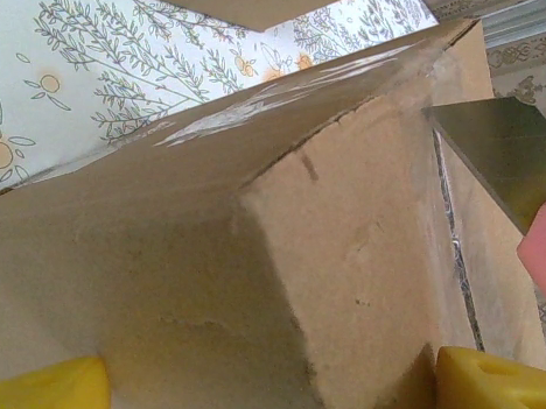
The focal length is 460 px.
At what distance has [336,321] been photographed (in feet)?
0.208

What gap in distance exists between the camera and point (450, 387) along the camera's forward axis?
0.084 metres

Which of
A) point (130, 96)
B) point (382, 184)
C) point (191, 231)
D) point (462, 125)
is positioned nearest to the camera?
point (191, 231)

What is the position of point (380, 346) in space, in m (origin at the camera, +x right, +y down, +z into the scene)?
(0.017, 0.023, 0.074)

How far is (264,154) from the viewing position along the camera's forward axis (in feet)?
0.207

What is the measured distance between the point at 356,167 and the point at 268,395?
37 mm

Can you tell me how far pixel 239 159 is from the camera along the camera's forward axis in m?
0.066

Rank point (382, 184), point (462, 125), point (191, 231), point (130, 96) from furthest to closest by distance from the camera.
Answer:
point (130, 96), point (462, 125), point (382, 184), point (191, 231)

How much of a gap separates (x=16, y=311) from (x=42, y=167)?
0.106m

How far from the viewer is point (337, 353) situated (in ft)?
0.207

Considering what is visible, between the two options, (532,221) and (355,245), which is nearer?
(355,245)

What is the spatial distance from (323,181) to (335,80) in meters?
0.056

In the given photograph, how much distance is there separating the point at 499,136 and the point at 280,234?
6.3 cm

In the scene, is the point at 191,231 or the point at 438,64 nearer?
the point at 191,231

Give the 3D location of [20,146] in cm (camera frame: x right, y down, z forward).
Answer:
(-10.7, -2.5, 18.8)

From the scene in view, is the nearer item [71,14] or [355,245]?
[355,245]

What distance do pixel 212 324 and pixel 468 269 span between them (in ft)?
0.244

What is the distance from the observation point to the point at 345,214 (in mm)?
68

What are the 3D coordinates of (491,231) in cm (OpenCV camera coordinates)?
(6.3, 0.8, 13.2)

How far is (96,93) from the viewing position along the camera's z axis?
22.0cm

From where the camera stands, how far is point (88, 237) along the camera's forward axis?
0.236 ft

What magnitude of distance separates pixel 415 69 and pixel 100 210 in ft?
0.231

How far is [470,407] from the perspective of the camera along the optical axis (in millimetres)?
76
